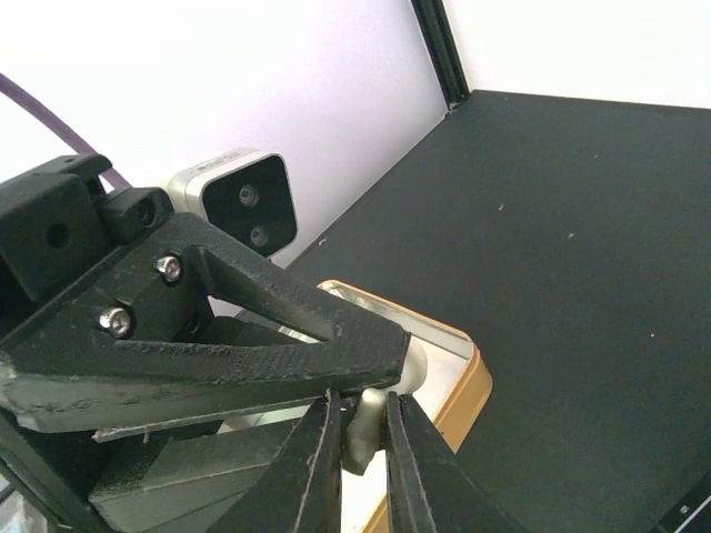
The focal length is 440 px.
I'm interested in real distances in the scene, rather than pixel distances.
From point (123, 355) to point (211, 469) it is 0.036 meters.
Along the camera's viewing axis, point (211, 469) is 0.101 meters out.
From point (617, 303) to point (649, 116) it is 0.250 meters.
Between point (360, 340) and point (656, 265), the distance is 0.353 meters.
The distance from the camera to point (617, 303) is 0.344 meters.
